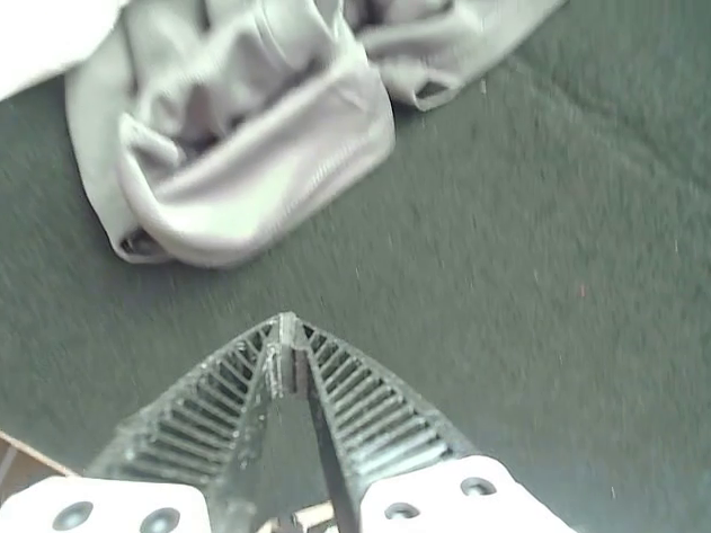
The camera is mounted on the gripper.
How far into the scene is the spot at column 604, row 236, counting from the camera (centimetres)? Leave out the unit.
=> 23.1
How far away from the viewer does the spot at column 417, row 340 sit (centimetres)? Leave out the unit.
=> 25.2
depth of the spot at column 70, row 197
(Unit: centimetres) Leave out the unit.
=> 23.8
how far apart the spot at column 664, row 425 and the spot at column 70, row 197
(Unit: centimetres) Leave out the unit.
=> 29.9
